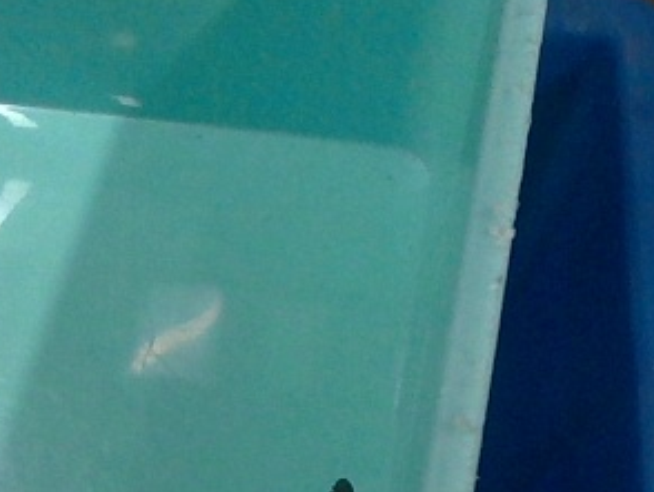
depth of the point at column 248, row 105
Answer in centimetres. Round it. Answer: about 19 centimetres
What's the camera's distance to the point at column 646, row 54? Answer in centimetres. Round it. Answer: about 21 centimetres
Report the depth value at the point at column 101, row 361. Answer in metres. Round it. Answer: about 0.17 metres
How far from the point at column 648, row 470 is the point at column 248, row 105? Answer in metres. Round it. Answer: about 0.11 metres
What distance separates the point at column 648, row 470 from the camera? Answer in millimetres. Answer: about 161 millimetres
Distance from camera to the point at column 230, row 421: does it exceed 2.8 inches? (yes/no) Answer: yes
